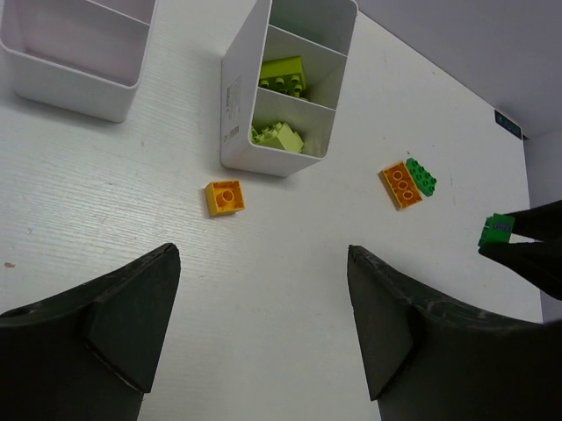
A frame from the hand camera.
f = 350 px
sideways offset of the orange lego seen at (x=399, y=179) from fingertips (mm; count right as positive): +183
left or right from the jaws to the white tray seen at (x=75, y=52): left
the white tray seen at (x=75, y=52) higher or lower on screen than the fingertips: higher
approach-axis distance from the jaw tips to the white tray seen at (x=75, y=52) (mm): 223
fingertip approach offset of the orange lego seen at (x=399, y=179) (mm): 273
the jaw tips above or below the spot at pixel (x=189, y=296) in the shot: above
